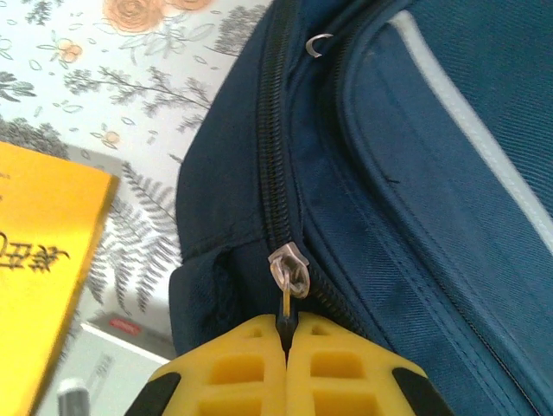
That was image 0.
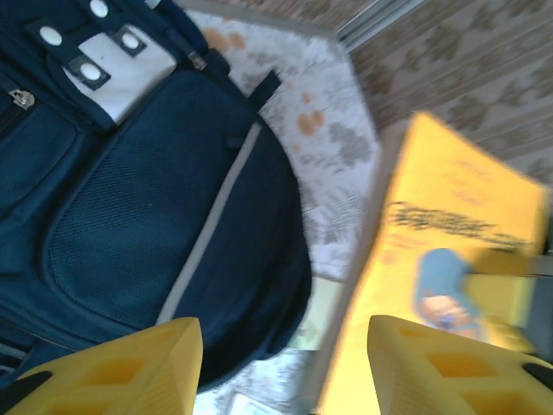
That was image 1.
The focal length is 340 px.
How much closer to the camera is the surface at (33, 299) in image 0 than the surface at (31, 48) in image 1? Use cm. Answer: 5.5 cm
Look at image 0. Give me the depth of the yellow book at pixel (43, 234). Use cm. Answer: 18.9 cm
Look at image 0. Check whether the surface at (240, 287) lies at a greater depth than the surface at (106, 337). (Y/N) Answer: N
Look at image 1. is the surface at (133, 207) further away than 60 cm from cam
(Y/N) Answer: N
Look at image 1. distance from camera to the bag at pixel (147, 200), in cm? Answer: 26.1 cm
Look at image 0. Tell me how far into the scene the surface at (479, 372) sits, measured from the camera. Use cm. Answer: 12.0 cm
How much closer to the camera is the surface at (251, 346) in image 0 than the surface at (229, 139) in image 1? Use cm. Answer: 26.3 cm
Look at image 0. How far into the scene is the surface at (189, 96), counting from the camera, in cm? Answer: 22.2 cm
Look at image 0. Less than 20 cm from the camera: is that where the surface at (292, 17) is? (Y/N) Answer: Y
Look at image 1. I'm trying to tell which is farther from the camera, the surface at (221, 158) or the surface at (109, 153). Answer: The surface at (221, 158)
